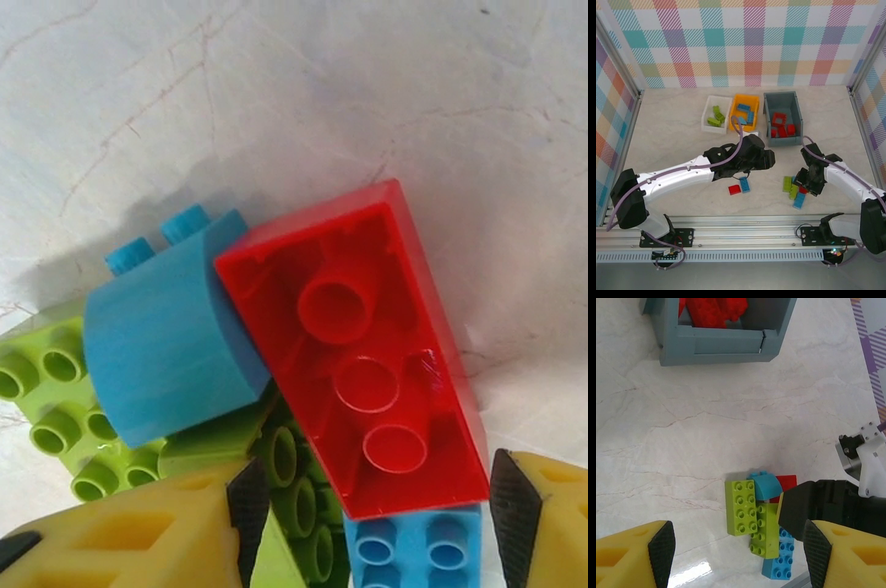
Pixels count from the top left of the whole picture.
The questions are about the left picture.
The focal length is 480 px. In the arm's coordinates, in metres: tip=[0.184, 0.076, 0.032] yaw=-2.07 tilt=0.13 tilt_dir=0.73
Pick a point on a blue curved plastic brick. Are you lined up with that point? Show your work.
Blue curved plastic brick: pixel (163, 343)
Spot straight below the gripper: (377, 461)
Offset right in the image ≈ -0.037 m
Offset up in the image ≈ 0.029 m
Image right, in the arm's axes = (cos(yaw), sin(yaw)) = (cos(-2.07), sin(-2.07)) = (-0.479, -0.878)
Image up, in the arm's axes = (-sin(yaw), cos(yaw)) = (0.878, -0.479)
Move = offset right × image right + offset up × image up = -0.037 × (-0.479, -0.878) + 0.029 × (0.878, -0.479) = (0.043, 0.019) m
Goal = tip + move = (0.184, 0.076) + (0.043, 0.019) = (0.227, 0.095) m
Length of the move = √(0.043² + 0.019²) = 0.047 m
Lined up (within 0.02 m)? 0.047 ≥ 0.02, so no
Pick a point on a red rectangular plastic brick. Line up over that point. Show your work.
Red rectangular plastic brick: pixel (354, 366)
Spot straight below the gripper: (377, 461)
Offset right in the image ≈ -0.004 m
Offset up in the image ≈ 0.023 m
Image right, in the arm's axes = (cos(yaw), sin(yaw)) = (cos(-2.07), sin(-2.07)) = (-0.479, -0.878)
Image up, in the arm's axes = (-sin(yaw), cos(yaw)) = (0.878, -0.479)
Move = offset right × image right + offset up × image up = -0.004 × (-0.479, -0.878) + 0.023 × (0.878, -0.479) = (0.022, -0.008) m
Goal = tip + move = (0.184, 0.076) + (0.022, -0.008) = (0.206, 0.068) m
Length of the move = √(0.022² + (-0.008)²) = 0.023 m
Lined up already (within 0.02 m)? 0.023 ≥ 0.02, so no
